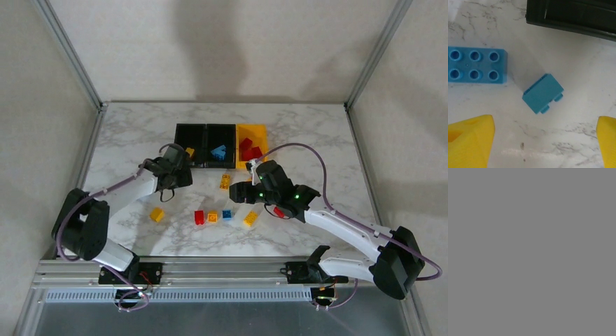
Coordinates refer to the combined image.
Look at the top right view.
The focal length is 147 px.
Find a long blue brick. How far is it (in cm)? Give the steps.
Pixel: (468, 64)
Endpoints: (467, 82), (468, 47)
Apparent size = √((468 − 467)² + (82 − 47)²) = 35 px
Physical size ≈ 3.1 cm
Distance = focal length × physical size ÷ apparent size = 147 × 3.1 ÷ 35 = 13.0 cm
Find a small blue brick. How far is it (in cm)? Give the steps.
Pixel: (543, 93)
Endpoints: (529, 106), (557, 82)
Apparent size = √((557 − 529)² + (106 − 82)²) = 37 px
Physical size ≈ 3.1 cm
Distance = focal length × physical size ÷ apparent size = 147 × 3.1 ÷ 37 = 12.3 cm
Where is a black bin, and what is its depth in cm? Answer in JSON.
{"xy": [593, 19], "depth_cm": 11.7}
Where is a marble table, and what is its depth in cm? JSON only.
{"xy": [604, 85], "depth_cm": 16.0}
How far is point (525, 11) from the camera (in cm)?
14.9
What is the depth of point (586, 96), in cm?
15.8
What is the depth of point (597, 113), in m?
0.160
